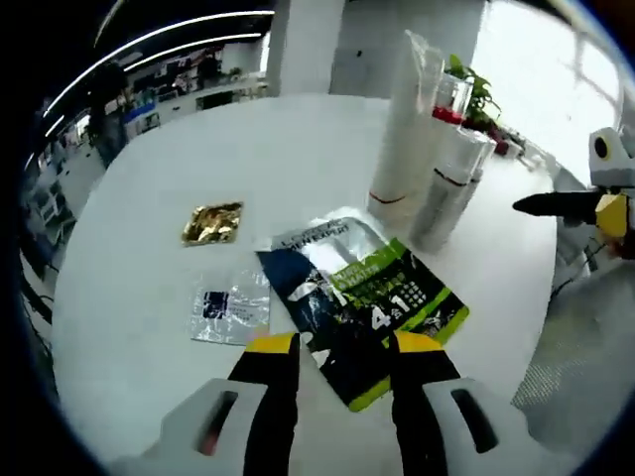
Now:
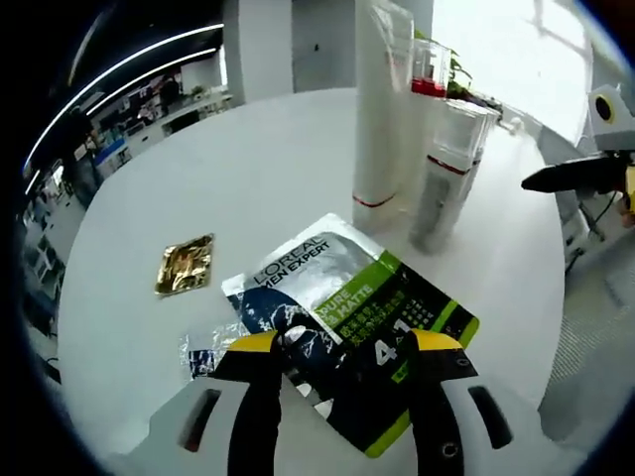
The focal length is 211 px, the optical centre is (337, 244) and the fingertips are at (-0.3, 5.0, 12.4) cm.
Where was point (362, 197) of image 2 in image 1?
[377, 194]
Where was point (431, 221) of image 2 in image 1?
[427, 223]
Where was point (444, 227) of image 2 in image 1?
[440, 230]
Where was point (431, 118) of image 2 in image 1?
[442, 139]
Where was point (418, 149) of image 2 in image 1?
[430, 163]
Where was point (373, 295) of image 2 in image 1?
[378, 273]
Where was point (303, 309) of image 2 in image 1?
[318, 273]
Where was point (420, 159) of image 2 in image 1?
[430, 170]
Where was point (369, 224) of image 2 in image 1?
[382, 216]
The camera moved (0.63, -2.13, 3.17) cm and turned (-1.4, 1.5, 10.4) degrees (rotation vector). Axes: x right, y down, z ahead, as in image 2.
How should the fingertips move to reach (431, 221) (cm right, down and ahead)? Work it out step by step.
Match in image 1: (427, 223)
Lens distortion: too large to triangulate
Depth by eye ≈ 14.2 cm
Right of the camera ≈ 6.8 cm
Down from the camera ≈ -1.7 cm
Offset = (right, down, depth) - fingertips = (6.8, -1.7, 14.2) - (-0.3, 5.0, 12.4) = (7.1, -6.7, 1.8) cm
Is that point where the fingertips would close? no
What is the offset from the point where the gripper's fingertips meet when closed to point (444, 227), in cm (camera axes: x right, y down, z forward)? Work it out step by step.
Match in image 1: (440, 230)
Lens distortion: too large to triangulate
Depth by eye ≈ 14.1 cm
Right of the camera ≈ 7.8 cm
Down from the camera ≈ -1.3 cm
Offset = (right, down, depth) - fingertips = (7.8, -1.3, 14.1) - (-0.3, 5.0, 12.4) = (8.1, -6.3, 1.7) cm
Is that point where the fingertips would close? no
